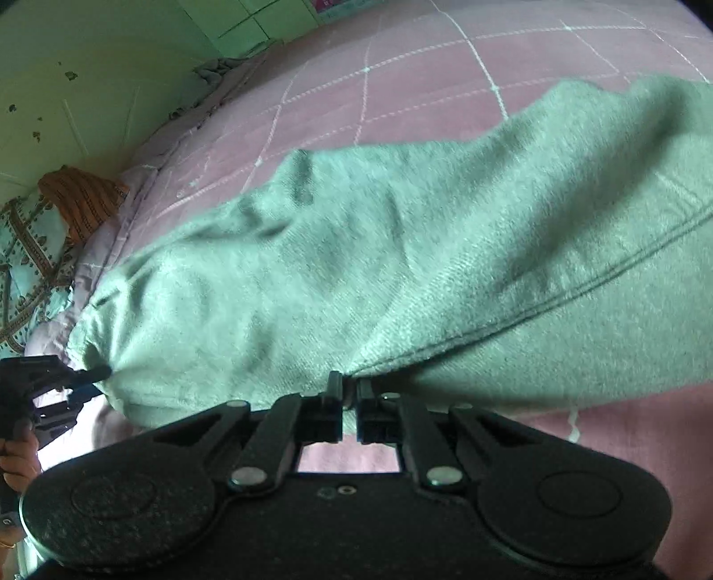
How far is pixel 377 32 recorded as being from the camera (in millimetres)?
579

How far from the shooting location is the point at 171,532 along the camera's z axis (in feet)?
0.119

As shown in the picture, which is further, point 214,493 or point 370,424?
point 370,424

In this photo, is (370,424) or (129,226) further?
(129,226)

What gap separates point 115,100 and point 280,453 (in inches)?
56.42

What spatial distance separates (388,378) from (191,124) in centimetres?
97.7

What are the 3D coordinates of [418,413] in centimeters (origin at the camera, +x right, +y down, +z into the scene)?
(1.9, 3.1, 8.6)

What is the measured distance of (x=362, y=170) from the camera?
0.228 m

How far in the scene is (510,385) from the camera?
0.125 m

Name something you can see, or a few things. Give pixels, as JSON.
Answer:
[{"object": "pants", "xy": [401, 267]}]

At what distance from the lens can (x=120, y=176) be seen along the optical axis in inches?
28.00

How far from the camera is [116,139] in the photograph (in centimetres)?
87.9

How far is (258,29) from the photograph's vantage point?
1345mm

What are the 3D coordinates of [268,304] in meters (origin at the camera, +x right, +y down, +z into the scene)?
(-0.050, 0.002, 0.199)

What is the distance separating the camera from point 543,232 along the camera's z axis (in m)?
0.128

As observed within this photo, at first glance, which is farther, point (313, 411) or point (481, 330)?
point (481, 330)

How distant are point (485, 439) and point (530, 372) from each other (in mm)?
69

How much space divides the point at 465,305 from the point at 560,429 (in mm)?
70
